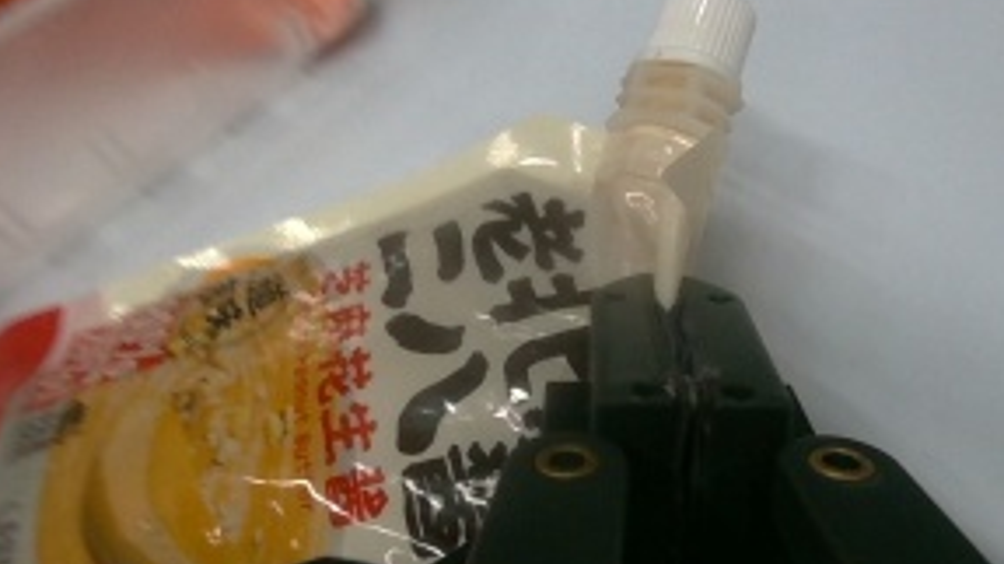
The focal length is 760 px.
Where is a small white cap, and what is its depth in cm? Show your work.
Location: (704, 26)
Edge pixels: (661, 18), (749, 39)
Span in the image = sqrt((749 - 661)^2 + (39 - 18)^2) = 90 px
Actual span: about 1.4 cm
Distance = focal length * actual span / span in the image = 760 * 1.4 / 90 = 11.8 cm
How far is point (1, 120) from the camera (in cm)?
14.5
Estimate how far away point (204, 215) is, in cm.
16.9
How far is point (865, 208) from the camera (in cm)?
15.2
